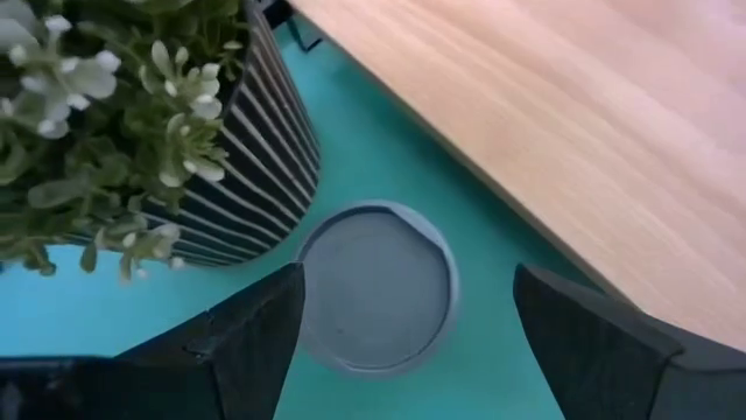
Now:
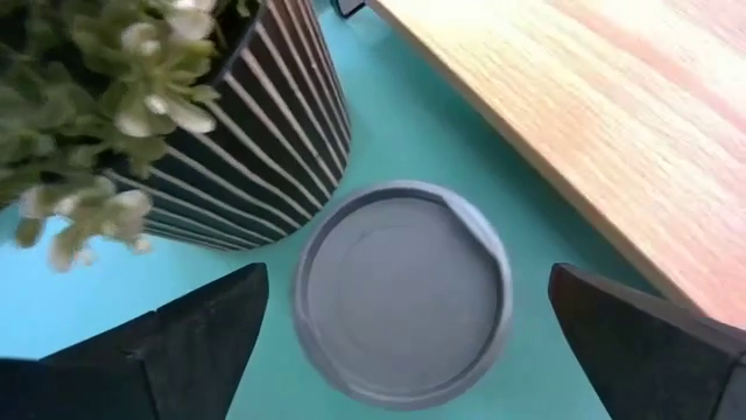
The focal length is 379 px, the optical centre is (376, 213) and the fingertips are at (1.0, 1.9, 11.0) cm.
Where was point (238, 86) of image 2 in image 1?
[230, 134]
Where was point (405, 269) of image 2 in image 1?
[372, 268]
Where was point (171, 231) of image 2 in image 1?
[180, 254]
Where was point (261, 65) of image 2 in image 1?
[246, 115]
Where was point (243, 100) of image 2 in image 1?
[234, 144]
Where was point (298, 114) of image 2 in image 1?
[277, 148]
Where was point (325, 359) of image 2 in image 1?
[317, 345]
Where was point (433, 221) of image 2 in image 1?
[393, 229]
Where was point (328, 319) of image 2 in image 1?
[319, 315]
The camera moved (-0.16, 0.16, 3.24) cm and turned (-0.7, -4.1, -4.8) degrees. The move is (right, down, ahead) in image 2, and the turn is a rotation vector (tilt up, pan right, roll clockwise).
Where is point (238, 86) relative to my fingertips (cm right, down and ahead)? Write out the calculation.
Match in image 1: (230, 134)
Lens distortion: small
With the camera's turn undone = (230, 134) rotated by (0.7, 4.1, 4.8) degrees = (267, 121)
Shift in y = 121 − 86 = 35 px
Pixels from centre = 121 − 213 = -92 px
Depth = (focal length × move down − pixels from centre × move ahead) / shift = (379 × 0.16 − (-92) × 3.24) / 35 = (60.64 − (-298.08)) / 35 = 358.72 / 35 = 10.2 cm
Right of the camera = (x − centre x) × depth / focal length = (238 − 376) × 10.2 / 379 = -3.7 cm
Down from the camera = (y − centre y) × depth / focal length = (86 − 213) × 10.2 / 379 = -3.4 cm
From the fingertips = (right, down, depth) − fingertips = (-3.7, -3.4, 10.2) − (1.0, 1.9, 11.0) = (-4.7, -5.3, -0.8) cm
Between the fingers? no
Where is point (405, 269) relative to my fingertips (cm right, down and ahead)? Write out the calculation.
Match in image 1: (372, 268)
Lens distortion: small
With the camera's turn undone = (372, 268) rotated by (0.7, 4.1, 4.8) degrees = (395, 264)
Shift in x = 395 − 405 = -10 px
Pixels from centre = 395 − 376 = 19 px
Depth = (focal length × move right − pixels from centre × move ahead) / shift = (379 × (-0.16) − 19 × 3.24) / (-10) = (-60.64 − 61.56) / (-10) = -122.2 / (-10) = 12.2 cm
Right of the camera = (x − centre x) × depth / focal length = (405 − 376) × 12.2 / 379 = 0.9 cm
Down from the camera = (y − centre y) × depth / focal length = (269 − 213) × 12.2 / 379 = 1.8 cm
From the fingertips = (right, down, depth) − fingertips = (0.9, 1.8, 12.2) − (1.0, 1.9, 11.0) = (-0.1, -0.1, 1.2) cm
Between the fingers? maybe
